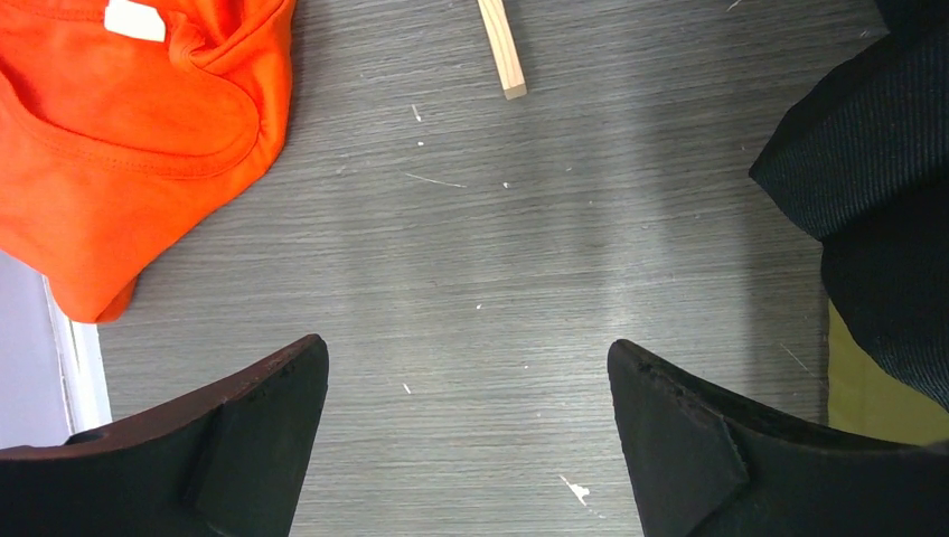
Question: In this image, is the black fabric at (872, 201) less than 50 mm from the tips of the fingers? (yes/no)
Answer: no

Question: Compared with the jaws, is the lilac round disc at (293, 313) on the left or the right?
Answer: not in frame

